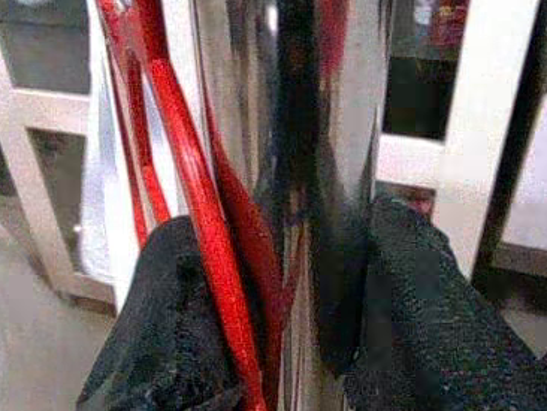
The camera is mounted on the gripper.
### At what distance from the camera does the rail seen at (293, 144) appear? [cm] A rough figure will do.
Estimated at 7 centimetres.

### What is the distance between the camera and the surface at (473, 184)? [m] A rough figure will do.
Close to 0.69 metres.

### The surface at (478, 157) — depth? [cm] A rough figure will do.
That's 66 centimetres.

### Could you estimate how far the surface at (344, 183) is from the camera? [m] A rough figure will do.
Its depth is about 0.07 metres.

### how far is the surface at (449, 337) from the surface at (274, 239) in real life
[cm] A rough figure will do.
Somewhere around 2 centimetres.

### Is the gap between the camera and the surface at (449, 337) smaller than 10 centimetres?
Yes.

